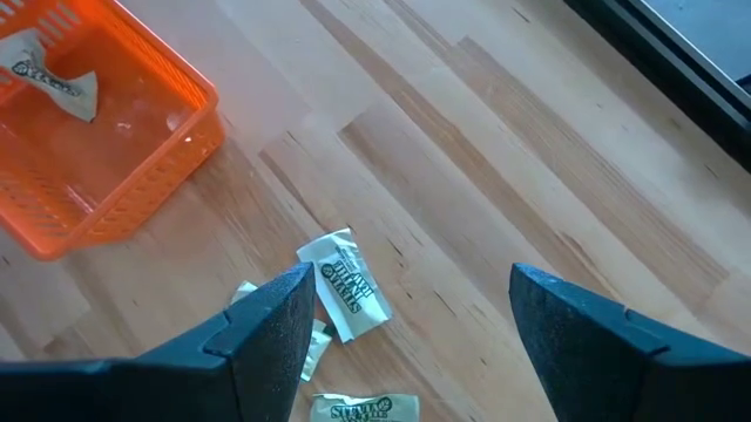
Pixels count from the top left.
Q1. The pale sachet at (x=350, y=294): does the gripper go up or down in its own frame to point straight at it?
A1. To aim directly at the pale sachet at (x=350, y=294), the end effector must shift, in its own frame, down.

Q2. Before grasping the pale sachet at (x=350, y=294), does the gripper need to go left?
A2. Yes.

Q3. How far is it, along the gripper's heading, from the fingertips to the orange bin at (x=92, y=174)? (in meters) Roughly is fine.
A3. About 0.13 meters.

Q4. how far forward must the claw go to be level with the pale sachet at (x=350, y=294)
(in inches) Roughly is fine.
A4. 4 inches or so.

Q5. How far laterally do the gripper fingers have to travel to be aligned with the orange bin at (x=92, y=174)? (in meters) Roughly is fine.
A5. Roughly 0.19 meters left for the orange bin at (x=92, y=174).

